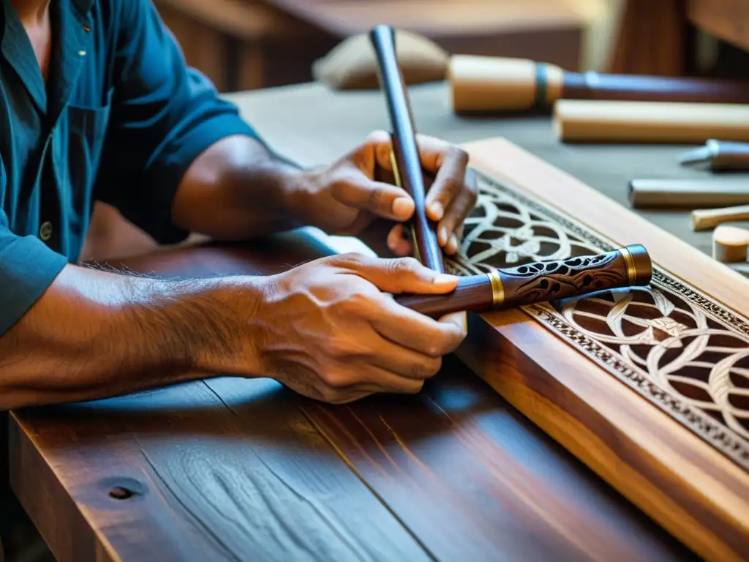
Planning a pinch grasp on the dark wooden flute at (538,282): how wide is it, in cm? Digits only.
2.4
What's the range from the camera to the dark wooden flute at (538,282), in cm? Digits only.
89.4
